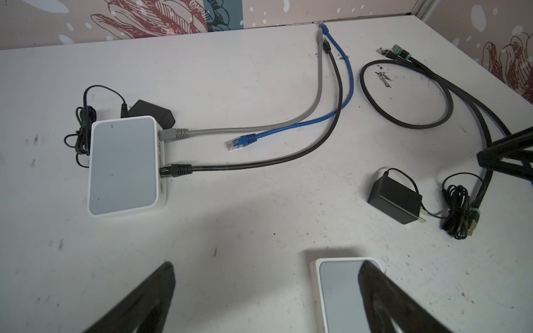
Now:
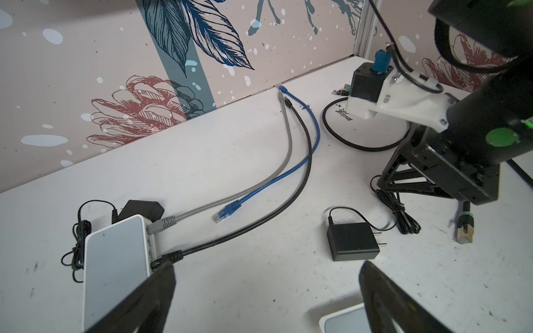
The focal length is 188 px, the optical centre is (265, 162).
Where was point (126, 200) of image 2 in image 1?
[136, 99]
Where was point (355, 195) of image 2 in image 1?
[373, 163]
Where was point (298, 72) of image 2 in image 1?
[345, 14]
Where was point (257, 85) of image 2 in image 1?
[295, 16]
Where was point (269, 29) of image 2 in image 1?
out of view
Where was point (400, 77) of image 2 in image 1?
moved
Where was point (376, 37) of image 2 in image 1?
[444, 0]
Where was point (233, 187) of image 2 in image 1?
[251, 120]
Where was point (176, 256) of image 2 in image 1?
[186, 169]
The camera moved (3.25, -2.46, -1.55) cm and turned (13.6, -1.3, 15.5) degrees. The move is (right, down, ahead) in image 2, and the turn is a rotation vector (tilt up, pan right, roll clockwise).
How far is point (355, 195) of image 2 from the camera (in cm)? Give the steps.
In image 1: (373, 163)
Lens distortion: small
With the camera's turn undone = (373, 163) rotated by (-13.6, 1.3, -15.5) degrees = (382, 178)
Parallax in x = 382 - 355 = 27 px
Pixels from centre = 382 - 265 = 117 px
Depth = (focal length × move right - pixels from centre × move ahead) / parallax = (188 × 3.25 - 117 × (-1.55)) / 27 = (611 - (-181.35)) / 27 = 792.35 / 27 = 29.3 cm
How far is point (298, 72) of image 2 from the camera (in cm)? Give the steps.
In image 1: (345, 14)
Lens distortion: small, but non-square pixels can throw off triangulation
Depth ≈ 63.2 cm
